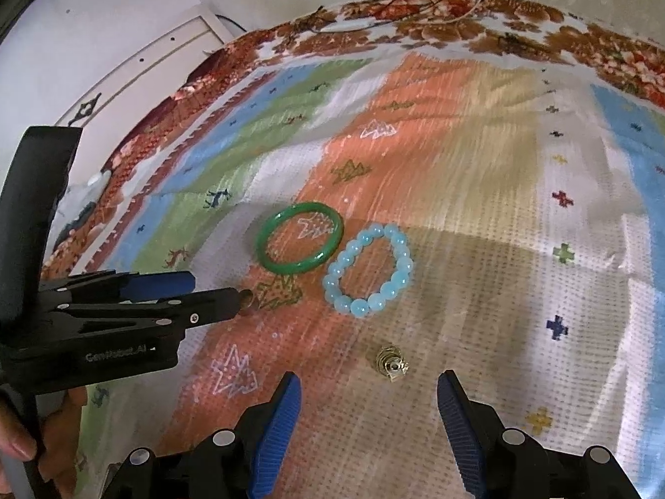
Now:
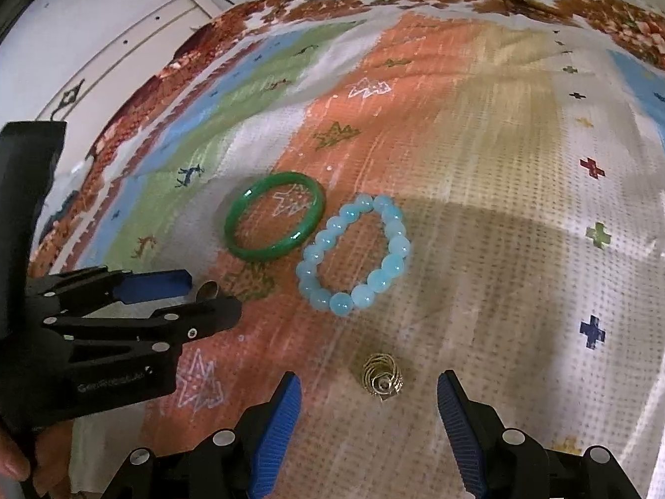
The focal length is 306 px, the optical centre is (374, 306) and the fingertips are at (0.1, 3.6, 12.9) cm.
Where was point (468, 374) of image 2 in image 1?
[458, 360]
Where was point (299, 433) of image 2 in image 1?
[325, 409]
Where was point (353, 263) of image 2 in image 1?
[367, 278]
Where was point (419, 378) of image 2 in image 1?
[420, 363]
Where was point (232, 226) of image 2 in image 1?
[262, 245]
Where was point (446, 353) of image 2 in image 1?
[441, 345]
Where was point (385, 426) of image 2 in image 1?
[394, 400]
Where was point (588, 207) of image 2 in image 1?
[555, 231]
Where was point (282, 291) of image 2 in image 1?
[309, 298]
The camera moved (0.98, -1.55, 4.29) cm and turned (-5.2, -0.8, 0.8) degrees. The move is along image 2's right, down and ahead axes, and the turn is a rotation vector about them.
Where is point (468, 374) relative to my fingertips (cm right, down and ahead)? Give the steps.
Same point in image 1: (458, 360)
Lens distortion: small
Without the rotation = (458, 360) rotated by (5.2, 0.8, -0.8) degrees = (462, 331)
Parallax in y = 331 - 374 = -43 px
Pixels from centre = 331 - 306 = 25 px
Depth = (focal length * move down - pixels from centre * move ahead) / parallax = (306 * (-1.55) - 25 * 4.29) / (-43) = (-474.3 - 107.25) / (-43) = -581.55 / (-43) = 13.5 cm
Right of the camera ~ 4.4 cm
Down from the camera ~ 3.1 cm
Offset = (right, down, depth) - fingertips = (4.4, 3.1, 13.5) - (0.1, 3.6, 12.9) = (4.3, -0.5, 0.6) cm
Would the fingertips close on that exact spot? maybe
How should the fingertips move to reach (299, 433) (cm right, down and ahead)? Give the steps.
Same point in image 1: (325, 409)
Lens distortion: too large to triangulate
Depth ~ 13.3 cm
Right of the camera ~ -3.5 cm
Down from the camera ~ 6.0 cm
Offset = (right, down, depth) - fingertips = (-3.5, 6.0, 13.3) - (0.1, 3.6, 12.9) = (-3.6, 2.4, 0.4) cm
Would the fingertips close on that exact spot? no
